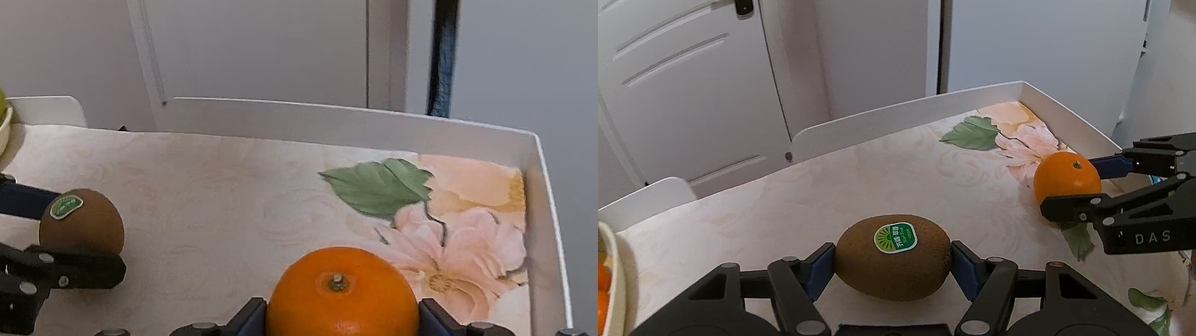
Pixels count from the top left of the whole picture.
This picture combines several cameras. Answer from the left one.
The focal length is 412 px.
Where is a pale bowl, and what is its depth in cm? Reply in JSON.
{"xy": [2, 135], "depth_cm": 30.3}
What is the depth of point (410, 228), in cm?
23.0
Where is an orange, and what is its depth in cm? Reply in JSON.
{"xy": [342, 319], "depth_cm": 11.6}
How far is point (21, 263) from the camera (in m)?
0.123
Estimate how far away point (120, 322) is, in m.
0.183
